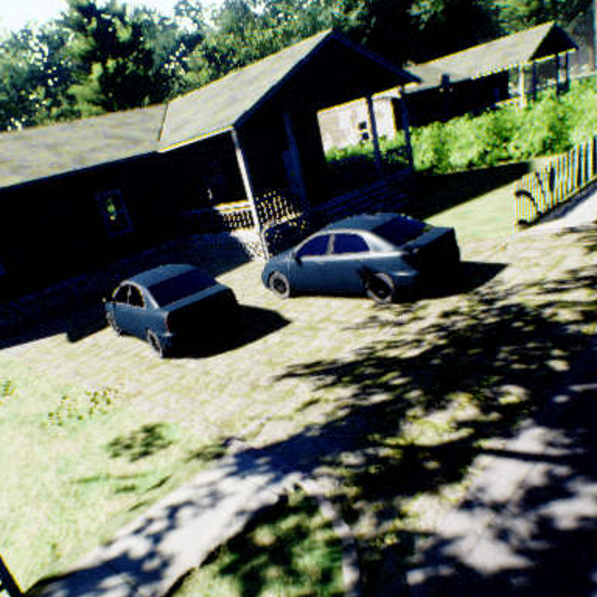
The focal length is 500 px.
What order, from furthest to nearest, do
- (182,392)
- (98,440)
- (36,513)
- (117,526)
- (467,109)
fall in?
(467,109) > (182,392) > (98,440) > (36,513) > (117,526)

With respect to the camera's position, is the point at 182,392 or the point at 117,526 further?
the point at 182,392

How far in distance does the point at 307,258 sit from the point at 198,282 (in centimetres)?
264

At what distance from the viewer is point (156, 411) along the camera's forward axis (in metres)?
8.27

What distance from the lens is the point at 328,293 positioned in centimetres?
1247

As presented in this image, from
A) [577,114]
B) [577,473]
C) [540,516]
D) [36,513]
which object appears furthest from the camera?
[577,114]

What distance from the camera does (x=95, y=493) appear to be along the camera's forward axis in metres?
6.28

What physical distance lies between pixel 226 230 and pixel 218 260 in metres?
1.27

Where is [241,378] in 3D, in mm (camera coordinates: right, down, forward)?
(-1041, 1473, 8791)

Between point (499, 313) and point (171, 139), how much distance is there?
14.1 m

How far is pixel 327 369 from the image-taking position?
27.6 ft

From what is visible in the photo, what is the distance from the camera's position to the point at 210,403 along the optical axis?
811 cm

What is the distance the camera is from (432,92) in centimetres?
4147

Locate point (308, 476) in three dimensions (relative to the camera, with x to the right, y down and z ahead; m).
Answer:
(0.11, 2.10, 5.66)

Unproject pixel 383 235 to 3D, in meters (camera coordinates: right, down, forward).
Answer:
(1.70, -1.23, 10.61)

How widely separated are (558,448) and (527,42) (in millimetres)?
45097

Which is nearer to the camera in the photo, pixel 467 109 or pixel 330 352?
pixel 330 352

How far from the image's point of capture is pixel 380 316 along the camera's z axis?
402 inches

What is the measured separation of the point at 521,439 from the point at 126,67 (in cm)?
6162

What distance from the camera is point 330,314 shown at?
35.9 ft

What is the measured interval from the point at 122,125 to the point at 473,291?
17687 millimetres

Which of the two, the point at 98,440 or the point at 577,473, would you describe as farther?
the point at 98,440

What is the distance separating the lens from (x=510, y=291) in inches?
384
